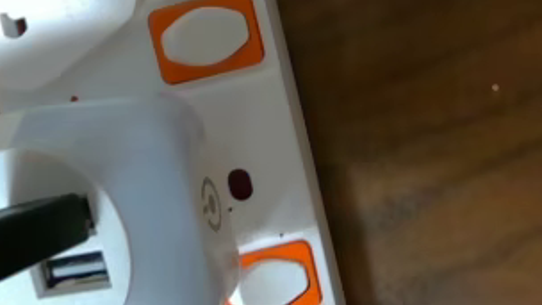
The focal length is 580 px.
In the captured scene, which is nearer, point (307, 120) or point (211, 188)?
point (211, 188)

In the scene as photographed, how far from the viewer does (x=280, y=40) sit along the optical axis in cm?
12.9

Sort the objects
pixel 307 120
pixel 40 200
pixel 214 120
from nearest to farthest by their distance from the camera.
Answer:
1. pixel 40 200
2. pixel 214 120
3. pixel 307 120

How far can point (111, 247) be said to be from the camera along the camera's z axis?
3.55 inches

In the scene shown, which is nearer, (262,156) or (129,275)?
(129,275)

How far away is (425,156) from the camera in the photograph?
0.452 ft

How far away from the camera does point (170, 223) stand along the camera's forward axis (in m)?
0.093

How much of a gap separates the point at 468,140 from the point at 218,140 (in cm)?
5.7

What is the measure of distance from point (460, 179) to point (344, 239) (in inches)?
1.17

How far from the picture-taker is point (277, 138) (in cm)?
12.4

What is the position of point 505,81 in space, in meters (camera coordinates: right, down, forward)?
(0.050, -0.015, 0.133)

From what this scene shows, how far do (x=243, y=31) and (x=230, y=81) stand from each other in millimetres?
10

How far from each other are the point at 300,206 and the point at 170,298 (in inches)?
1.61

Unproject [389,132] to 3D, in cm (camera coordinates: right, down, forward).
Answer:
(2.7, -0.4, 13.8)

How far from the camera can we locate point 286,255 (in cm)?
12.6

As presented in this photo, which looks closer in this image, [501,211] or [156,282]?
[156,282]

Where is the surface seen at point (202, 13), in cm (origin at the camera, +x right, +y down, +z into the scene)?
(-1.4, -2.8, 11.9)

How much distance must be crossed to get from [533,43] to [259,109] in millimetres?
60

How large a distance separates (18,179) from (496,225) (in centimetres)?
10.4

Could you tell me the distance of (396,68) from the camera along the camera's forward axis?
0.447ft

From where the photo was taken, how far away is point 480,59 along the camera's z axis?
0.437ft

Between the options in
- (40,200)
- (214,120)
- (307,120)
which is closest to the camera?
(40,200)

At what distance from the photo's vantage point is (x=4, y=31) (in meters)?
0.121
